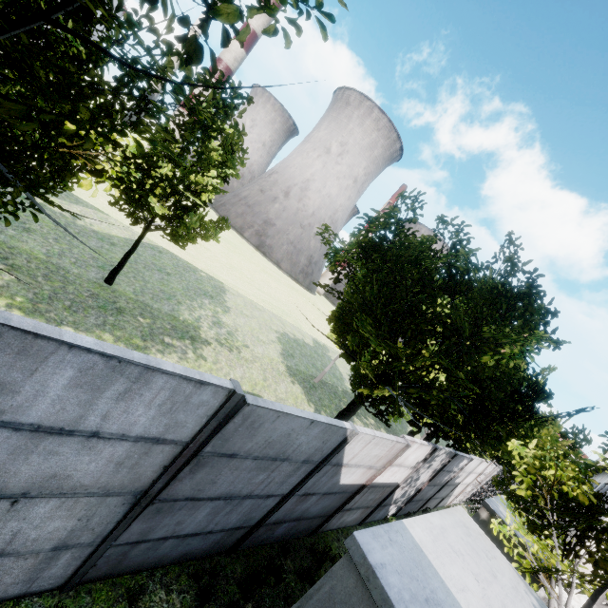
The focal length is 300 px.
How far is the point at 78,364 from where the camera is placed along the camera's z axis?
8.41ft

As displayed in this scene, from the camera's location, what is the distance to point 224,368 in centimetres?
1254

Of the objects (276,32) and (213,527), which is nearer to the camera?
(276,32)

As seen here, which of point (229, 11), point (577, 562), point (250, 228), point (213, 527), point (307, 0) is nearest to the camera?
point (229, 11)

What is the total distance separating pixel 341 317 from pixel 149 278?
30.9 feet

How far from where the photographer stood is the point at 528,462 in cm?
664

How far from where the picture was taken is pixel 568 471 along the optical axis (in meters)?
5.98

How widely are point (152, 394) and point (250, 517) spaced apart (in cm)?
401

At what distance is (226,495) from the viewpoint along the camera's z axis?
15.6ft

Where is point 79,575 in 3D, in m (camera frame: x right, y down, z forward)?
(-2.99, 3.61, 4.04)

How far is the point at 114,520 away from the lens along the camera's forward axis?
12.7 feet

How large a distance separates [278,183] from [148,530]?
7720 centimetres

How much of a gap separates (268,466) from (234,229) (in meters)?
68.9

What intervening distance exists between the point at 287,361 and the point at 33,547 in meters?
15.9

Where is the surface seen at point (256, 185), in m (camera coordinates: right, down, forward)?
(-11.77, -29.59, 76.06)

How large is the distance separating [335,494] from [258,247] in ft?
215

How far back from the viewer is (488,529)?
9.53 metres

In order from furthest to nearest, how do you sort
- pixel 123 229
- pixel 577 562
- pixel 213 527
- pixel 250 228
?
1. pixel 250 228
2. pixel 123 229
3. pixel 577 562
4. pixel 213 527

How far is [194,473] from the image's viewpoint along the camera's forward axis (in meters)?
4.00

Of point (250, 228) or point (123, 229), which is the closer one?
point (123, 229)

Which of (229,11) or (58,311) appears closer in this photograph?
(229,11)

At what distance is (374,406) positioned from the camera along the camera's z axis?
1088cm

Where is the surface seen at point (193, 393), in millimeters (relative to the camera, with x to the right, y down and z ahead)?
(-1232, 999, 3383)
